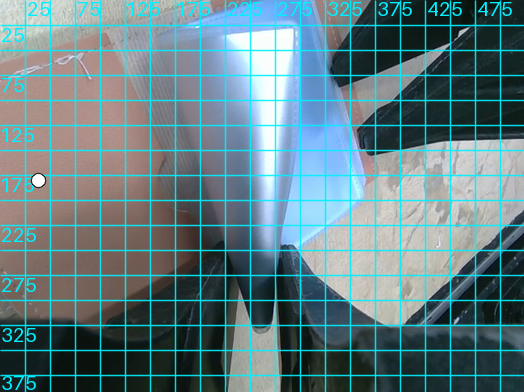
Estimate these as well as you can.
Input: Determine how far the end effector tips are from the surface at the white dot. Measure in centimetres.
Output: 7.9 cm away.
